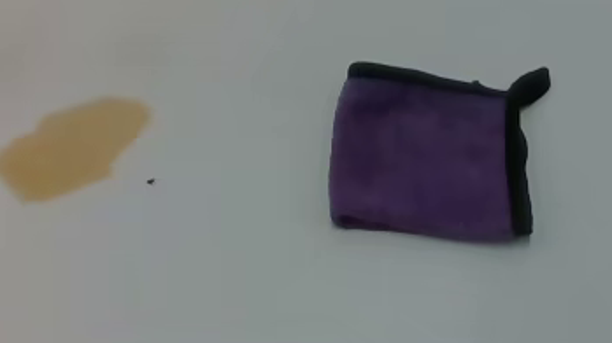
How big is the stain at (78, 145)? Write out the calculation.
True size ≈ 9.0 cm
Opposite edges: (3, 180), (151, 113)
Size in the image = √((151 - 3)² + (180 - 113)²) = 162 px
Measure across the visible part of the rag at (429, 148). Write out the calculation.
True size ≈ 11.2 cm
Opposite edges: (331, 139), (527, 157)
Size in the image = √((527 - 331)² + (157 - 139)²) = 197 px
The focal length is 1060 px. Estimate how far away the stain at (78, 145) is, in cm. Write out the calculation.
Distance from the camera = focal length · true size / size in the image = 1060 · 9.0 / 162 = 58.9 cm
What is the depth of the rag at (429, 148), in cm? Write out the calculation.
Distance from the camera = focal length · true size / size in the image = 1060 · 11.2 / 197 = 60.3 cm
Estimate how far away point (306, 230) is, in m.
0.586
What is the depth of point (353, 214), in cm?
57.9
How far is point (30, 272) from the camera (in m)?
0.557
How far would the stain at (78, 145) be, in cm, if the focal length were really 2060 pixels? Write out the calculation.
Distance from the camera = focal length · true size / size in the image = 2060 · 9.0 / 162 = 114.4 cm
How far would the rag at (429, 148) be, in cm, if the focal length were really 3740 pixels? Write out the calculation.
Distance from the camera = focal length · true size / size in the image = 3740 · 11.2 / 197 = 212.6 cm
